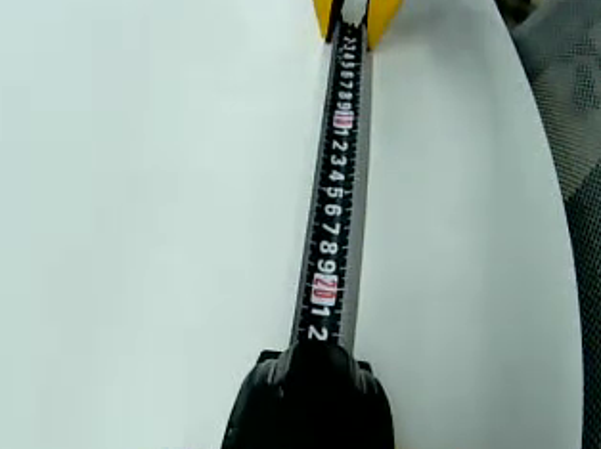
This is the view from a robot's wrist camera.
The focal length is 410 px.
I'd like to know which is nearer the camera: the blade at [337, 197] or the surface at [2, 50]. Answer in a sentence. Of the blade at [337, 197] and the surface at [2, 50], the one in front from the camera's view is the blade at [337, 197].
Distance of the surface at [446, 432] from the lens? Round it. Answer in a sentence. The distance from the camera to the surface at [446, 432] comes out to 15 centimeters.
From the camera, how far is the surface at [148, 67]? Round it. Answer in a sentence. From where the picture was taken, the surface at [148, 67] is about 27 centimeters away.
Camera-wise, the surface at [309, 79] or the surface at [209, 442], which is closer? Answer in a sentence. For the surface at [309, 79] versus the surface at [209, 442], closer to the camera is the surface at [209, 442].
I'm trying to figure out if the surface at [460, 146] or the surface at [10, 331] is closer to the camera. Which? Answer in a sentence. Of the two, the surface at [460, 146] and the surface at [10, 331], the one nearest the camera is the surface at [10, 331].
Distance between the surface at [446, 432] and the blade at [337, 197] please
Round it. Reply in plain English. Straight-line distance, the surface at [446, 432] to the blade at [337, 197]: 13 centimeters.
